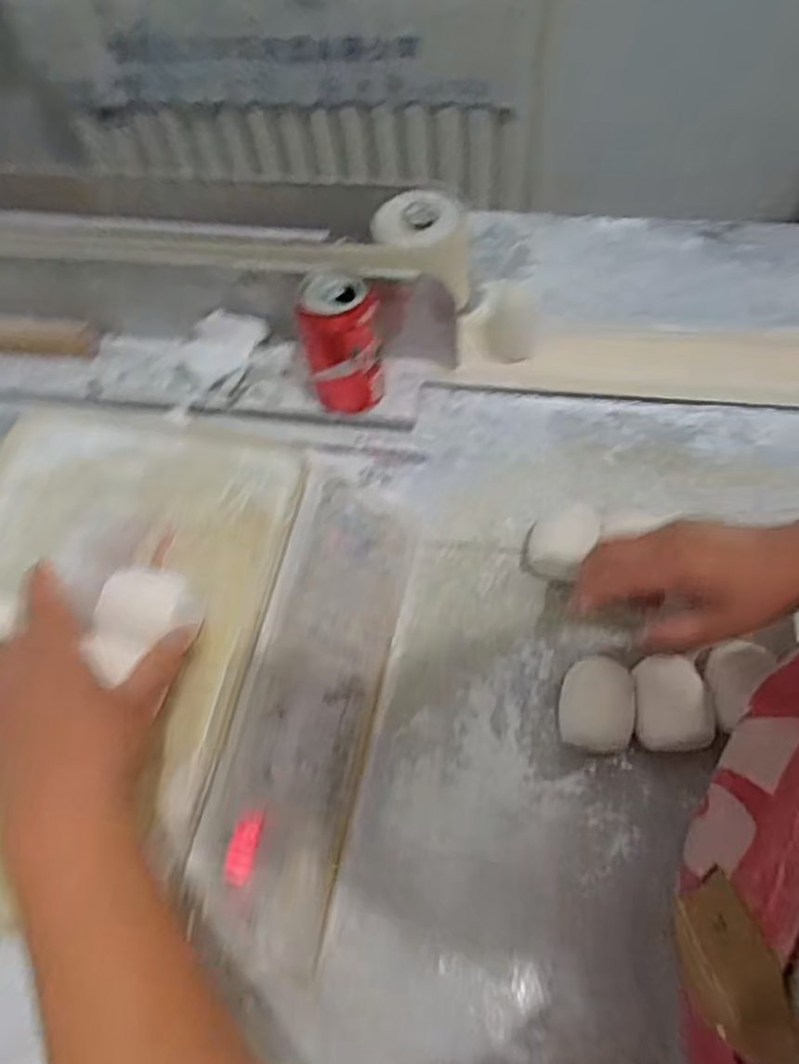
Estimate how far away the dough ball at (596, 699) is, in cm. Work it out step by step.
Edge pixels: (596, 655), (596, 754)
True span ≈ 6.9 cm
Apparent span = 754 − 655 = 99 px
Focal length ≈ 740 px
Distance from the camera = focal length × true span ÷ apparent span = 740 × 6.9 ÷ 99 = 51.6 cm
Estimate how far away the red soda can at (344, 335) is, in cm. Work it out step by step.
Edge pixels: (334, 274), (344, 415)
True span ≈ 11.8 cm
Apparent span = √((344 − 334)² + (415 − 274)²) = 141 px
Distance from the camera = focal length × true span ÷ apparent span = 740 × 11.8 ÷ 141 = 61.9 cm
